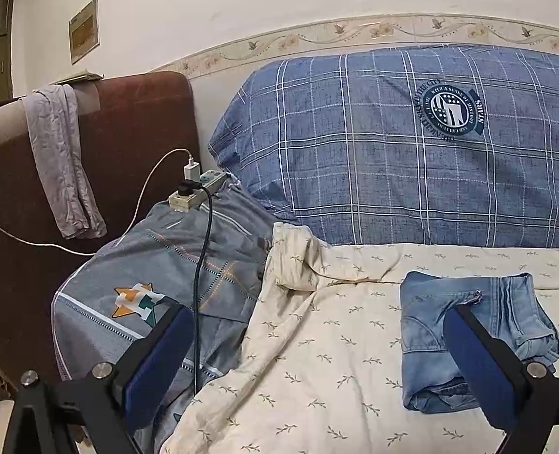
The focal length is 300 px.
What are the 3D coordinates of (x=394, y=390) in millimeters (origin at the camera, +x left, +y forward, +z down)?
(-138, 312, 207)

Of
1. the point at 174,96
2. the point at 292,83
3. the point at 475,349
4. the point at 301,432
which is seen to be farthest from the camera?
the point at 174,96

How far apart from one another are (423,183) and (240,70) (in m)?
0.726

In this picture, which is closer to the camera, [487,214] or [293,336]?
[293,336]

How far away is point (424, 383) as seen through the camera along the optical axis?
257 millimetres

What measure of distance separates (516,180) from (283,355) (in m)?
0.554

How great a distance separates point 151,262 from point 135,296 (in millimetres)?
91

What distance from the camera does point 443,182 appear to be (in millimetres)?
532

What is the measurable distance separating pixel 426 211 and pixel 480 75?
33.3 centimetres

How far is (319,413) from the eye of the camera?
311 mm

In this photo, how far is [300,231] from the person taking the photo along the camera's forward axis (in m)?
0.562

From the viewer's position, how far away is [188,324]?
0.109 m

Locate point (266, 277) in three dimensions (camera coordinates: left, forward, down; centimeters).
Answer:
(2.4, 52.9, 9.1)

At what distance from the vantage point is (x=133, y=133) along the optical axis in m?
0.784

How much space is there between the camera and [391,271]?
53.4cm

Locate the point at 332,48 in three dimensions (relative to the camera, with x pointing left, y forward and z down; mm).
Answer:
(-146, 779, -543)

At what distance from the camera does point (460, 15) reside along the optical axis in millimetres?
580

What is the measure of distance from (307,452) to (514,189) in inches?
23.43

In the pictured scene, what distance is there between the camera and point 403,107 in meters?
0.549

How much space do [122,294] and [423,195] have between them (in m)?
0.571

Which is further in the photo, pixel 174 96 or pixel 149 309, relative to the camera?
pixel 174 96

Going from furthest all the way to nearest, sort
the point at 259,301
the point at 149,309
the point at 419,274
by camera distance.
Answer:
the point at 259,301
the point at 419,274
the point at 149,309

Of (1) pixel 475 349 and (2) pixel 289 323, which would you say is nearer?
(1) pixel 475 349
